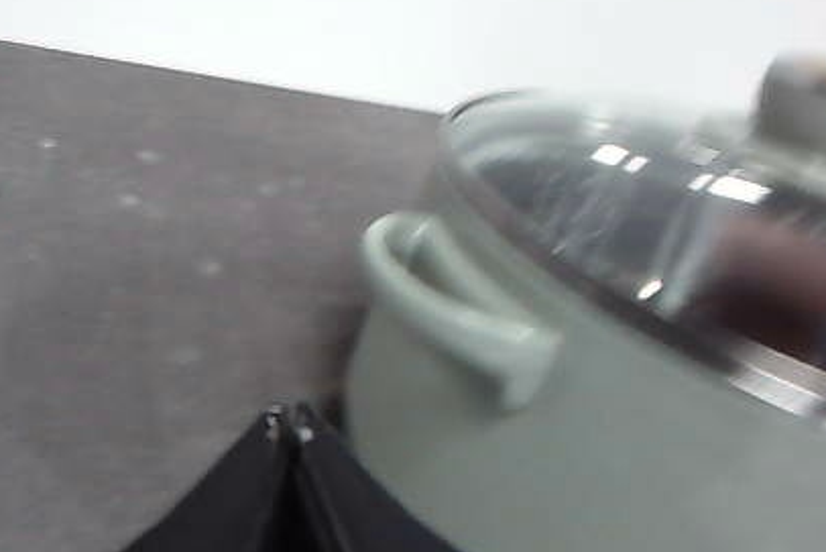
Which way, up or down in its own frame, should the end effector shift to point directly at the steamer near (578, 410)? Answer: Down.
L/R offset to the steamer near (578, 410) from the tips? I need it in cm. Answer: Right 7.9 centimetres.
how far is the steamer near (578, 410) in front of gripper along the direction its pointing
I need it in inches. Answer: 4.1 inches.
